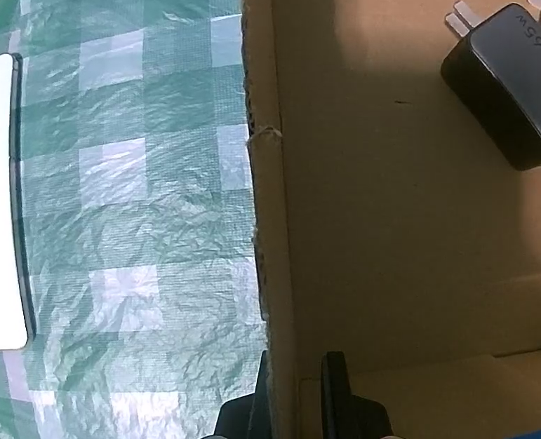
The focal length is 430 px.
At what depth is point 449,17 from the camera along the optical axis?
0.182 m

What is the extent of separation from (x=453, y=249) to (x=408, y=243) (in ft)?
0.071

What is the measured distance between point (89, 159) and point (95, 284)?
0.059m

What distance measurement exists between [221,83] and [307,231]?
78 millimetres

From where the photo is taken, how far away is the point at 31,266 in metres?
0.191

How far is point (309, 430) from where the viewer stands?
0.122 metres

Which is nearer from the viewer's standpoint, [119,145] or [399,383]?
[399,383]

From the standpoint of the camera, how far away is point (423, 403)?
0.133 meters

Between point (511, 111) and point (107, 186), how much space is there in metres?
0.179

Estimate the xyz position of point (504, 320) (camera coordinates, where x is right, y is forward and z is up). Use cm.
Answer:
(10.9, 17.6, -4.6)

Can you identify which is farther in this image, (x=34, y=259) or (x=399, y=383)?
(x=34, y=259)

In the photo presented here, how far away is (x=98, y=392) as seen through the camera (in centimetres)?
18.7

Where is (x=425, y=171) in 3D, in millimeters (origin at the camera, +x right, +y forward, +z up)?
(68, 182, 22)

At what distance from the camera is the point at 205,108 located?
19.0cm

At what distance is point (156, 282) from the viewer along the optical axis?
18.8 cm

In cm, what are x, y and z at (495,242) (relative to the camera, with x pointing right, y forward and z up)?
(10.3, 17.9, -1.0)

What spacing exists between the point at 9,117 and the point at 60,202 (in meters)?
0.057

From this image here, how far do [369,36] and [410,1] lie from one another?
0.104 ft

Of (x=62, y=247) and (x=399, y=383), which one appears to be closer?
(x=399, y=383)

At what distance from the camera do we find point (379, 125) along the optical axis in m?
0.184

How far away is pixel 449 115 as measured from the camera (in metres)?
0.182
